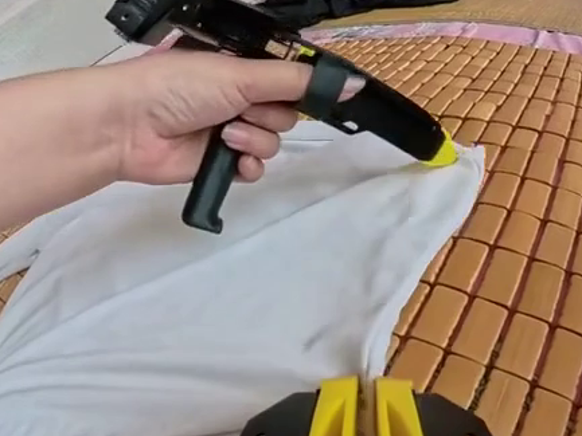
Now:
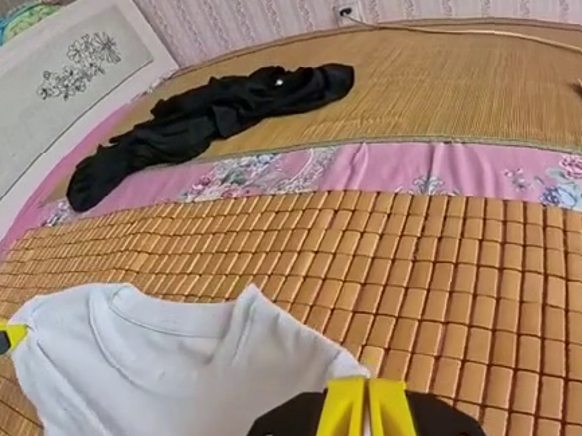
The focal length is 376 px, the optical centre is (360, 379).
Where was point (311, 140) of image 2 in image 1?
[422, 18]
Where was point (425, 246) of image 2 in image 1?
[532, 68]
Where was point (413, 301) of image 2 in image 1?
[522, 90]
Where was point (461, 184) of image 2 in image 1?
[564, 48]
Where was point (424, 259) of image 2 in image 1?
[531, 74]
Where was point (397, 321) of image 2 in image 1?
[507, 98]
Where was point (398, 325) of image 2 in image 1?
[509, 98]
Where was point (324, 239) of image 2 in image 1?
[437, 57]
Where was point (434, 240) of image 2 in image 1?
[541, 67]
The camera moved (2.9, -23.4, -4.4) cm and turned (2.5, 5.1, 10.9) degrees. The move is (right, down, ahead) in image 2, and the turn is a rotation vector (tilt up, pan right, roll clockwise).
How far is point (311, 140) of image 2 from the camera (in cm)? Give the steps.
In image 1: (422, 18)
Lens distortion: too large to triangulate
Depth by eye ~ 57.3 cm
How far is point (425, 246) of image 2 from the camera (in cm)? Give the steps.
In image 1: (532, 68)
Lens distortion: too large to triangulate
Depth by eye ~ 40.4 cm
